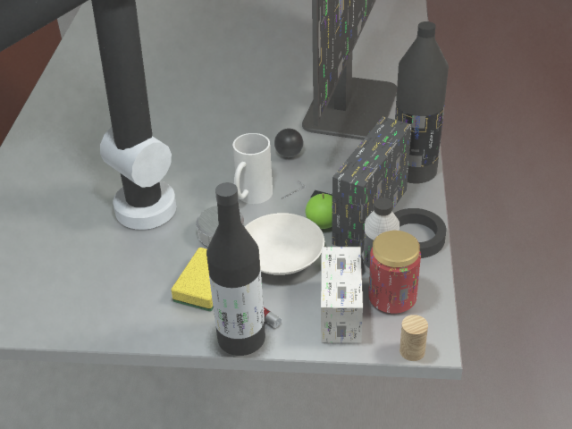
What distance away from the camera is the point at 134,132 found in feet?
4.635

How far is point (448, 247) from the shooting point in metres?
1.463

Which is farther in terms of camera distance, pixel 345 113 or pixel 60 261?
pixel 345 113

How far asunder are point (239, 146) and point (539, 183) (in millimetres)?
1839

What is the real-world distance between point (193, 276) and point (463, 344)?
1.351 m

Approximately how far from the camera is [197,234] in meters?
1.492

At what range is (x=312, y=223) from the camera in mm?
1470

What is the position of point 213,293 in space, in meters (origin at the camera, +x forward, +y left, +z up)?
(1.230, 0.107, -0.116)

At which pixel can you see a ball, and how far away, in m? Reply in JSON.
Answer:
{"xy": [289, 142], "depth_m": 1.635}

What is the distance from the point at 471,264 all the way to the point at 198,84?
1.280m

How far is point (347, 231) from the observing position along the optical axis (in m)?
1.438

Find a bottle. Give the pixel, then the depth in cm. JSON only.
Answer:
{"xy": [423, 101], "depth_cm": 147.8}

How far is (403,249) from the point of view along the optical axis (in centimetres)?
128.9

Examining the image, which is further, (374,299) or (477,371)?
(477,371)

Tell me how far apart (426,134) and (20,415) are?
1500mm

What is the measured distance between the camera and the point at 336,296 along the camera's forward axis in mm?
1271

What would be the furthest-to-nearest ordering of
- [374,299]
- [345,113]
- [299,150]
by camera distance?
[345,113] → [299,150] → [374,299]

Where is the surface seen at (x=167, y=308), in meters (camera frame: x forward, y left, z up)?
(1.374, 0.195, -0.155)

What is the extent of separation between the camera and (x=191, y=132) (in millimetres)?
1752
